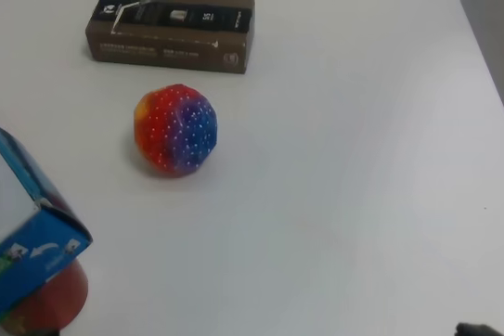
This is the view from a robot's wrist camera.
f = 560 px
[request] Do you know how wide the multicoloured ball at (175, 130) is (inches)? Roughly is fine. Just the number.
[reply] 2
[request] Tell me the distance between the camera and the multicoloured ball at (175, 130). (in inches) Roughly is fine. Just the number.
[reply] 14
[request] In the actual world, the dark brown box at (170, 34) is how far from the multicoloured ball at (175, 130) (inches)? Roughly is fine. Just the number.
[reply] 5
